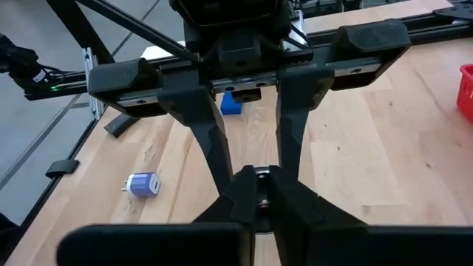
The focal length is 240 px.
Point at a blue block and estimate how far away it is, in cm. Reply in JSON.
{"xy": [230, 109], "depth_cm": 41.4}
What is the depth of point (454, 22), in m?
0.425
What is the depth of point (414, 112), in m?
0.337
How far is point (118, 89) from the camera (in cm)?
13.5
